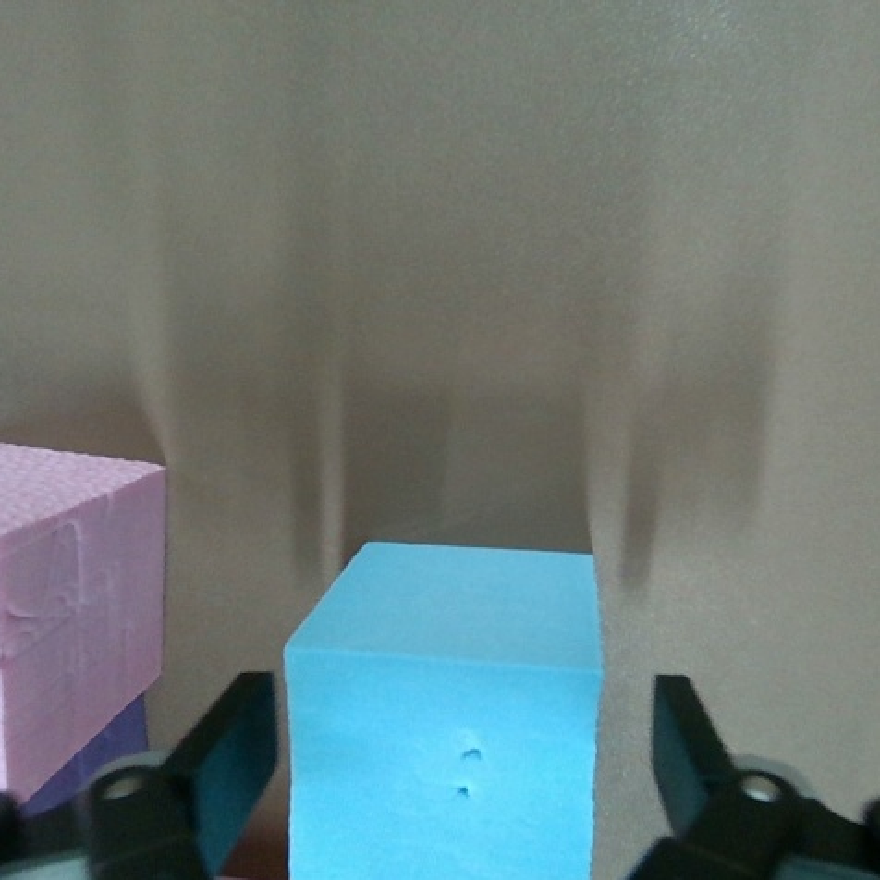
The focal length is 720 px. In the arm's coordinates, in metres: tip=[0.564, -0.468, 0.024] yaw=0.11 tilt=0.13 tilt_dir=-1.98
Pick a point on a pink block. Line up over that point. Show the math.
Pink block: at (36, 544)
Where the gripper would land: (463, 722)
Error right in the picture: about -0.083 m
Error up in the picture: about 0.048 m
Picture right, in the arm's axes = (cos(yaw), sin(yaw)) = (cos(0.11), sin(0.11)) = (0.994, 0.110)
Picture up, in the arm's axes = (-sin(yaw), cos(yaw)) = (-0.110, 0.994)
Move = error right * picture right + error up * picture up = -0.083 * (0.994, 0.110) + 0.048 * (-0.110, 0.994) = (-0.088, 0.039) m
New position = tip + move = (0.564, -0.468) + (-0.088, 0.039) = (0.476, -0.429) m
Distance to move = sqrt((-0.088)^2 + 0.039^2) = 0.096 m
Lined up before the move (within 0.02 m)? 0.096 >= 0.02, so no
